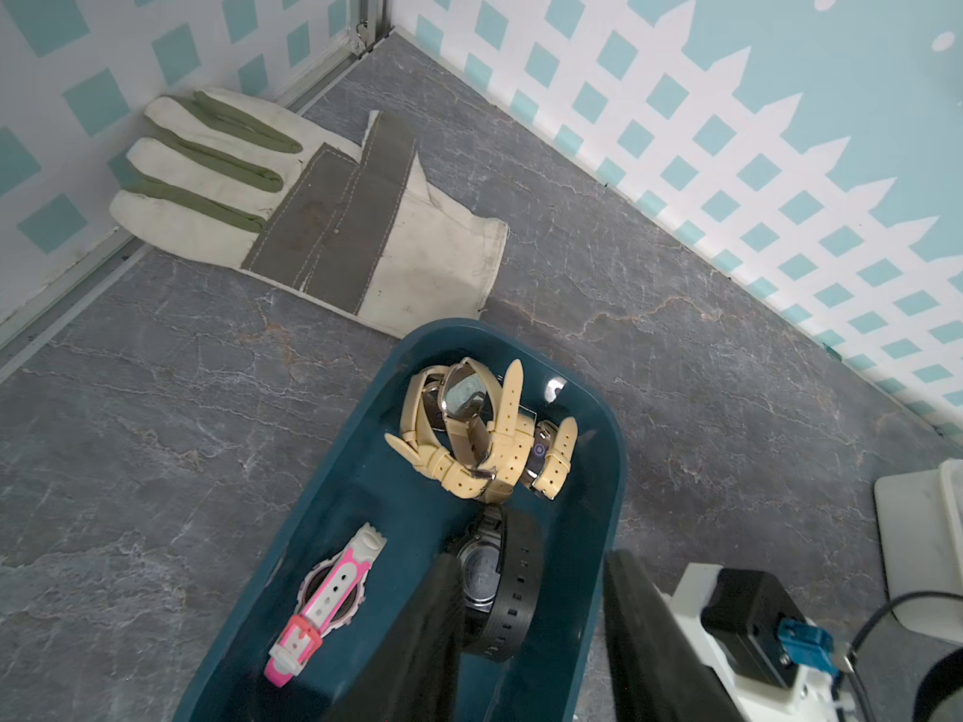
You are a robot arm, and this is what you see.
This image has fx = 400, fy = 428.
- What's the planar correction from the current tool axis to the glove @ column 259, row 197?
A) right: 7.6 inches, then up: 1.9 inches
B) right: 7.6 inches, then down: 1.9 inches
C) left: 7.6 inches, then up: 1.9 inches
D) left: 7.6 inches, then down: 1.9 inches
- C) left: 7.6 inches, then up: 1.9 inches
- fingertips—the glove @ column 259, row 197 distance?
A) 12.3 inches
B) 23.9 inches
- A) 12.3 inches
